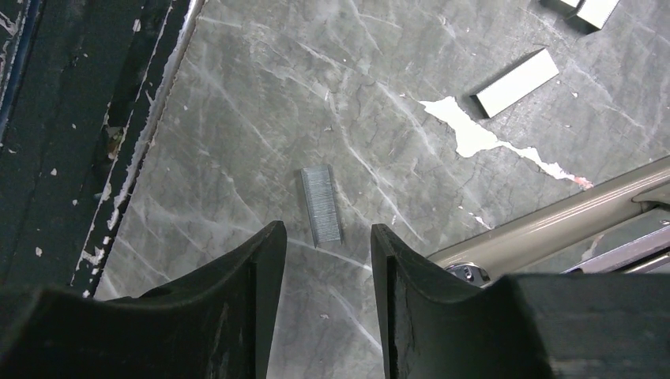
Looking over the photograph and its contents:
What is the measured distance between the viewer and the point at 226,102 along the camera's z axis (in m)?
0.151

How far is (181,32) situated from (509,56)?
14.0 centimetres

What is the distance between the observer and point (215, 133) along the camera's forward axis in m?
0.153

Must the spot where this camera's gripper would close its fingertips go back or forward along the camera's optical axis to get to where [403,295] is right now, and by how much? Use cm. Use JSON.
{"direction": "back", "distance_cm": 7.3}

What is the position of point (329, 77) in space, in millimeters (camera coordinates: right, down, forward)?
(-5, -48, 148)

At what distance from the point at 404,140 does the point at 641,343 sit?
0.417ft

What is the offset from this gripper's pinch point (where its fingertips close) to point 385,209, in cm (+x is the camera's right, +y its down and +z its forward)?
(2.6, -0.9, 0.9)

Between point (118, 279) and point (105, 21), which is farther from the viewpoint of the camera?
point (118, 279)

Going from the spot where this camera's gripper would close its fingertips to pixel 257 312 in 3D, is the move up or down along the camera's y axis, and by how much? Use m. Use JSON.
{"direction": "down", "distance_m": 0.017}

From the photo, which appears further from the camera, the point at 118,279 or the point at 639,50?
the point at 118,279

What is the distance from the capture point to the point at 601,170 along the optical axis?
0.153m

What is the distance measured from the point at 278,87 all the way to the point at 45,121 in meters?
0.107

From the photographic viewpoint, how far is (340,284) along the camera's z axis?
16.5 cm

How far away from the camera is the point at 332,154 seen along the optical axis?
15.4 centimetres

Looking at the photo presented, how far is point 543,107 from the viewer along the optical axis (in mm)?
149

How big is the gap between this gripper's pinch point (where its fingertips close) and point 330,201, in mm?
15

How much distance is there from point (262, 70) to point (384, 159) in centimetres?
6.6

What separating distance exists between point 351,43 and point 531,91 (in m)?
0.079

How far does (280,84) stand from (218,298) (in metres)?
0.103

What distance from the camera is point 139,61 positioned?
0.484 ft

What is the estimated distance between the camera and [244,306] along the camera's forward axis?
88mm

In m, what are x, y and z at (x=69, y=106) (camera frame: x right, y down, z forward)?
(-0.121, -0.036, 0.151)

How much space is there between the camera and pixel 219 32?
0.477 feet

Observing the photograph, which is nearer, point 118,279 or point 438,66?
point 438,66

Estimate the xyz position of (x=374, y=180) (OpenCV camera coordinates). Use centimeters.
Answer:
(1.5, -0.3, 15.6)
